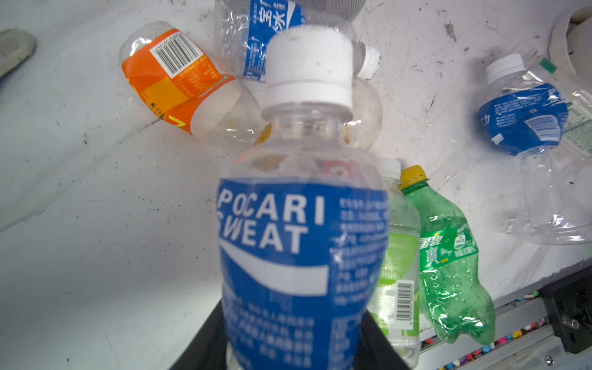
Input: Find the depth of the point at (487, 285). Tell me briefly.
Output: Maybe 24.3 cm.
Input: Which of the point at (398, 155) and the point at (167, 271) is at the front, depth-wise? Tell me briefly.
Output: The point at (167, 271) sits closer.
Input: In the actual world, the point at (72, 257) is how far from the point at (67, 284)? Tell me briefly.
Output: My estimate is 2.1 cm.
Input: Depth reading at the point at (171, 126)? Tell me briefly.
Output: It's roughly 21.0 cm from the lens.
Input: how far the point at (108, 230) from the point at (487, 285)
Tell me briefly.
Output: Best guess: 40.6 cm.
